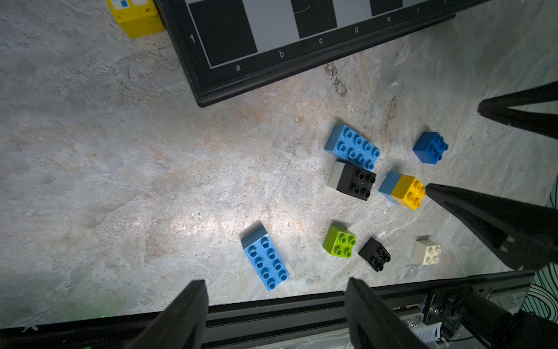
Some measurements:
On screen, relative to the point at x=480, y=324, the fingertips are higher.
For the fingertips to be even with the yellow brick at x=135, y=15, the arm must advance 11.1 centimeters.
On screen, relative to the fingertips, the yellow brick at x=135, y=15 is higher.
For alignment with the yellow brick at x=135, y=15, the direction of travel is left.
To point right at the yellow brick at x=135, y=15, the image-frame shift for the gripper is up.
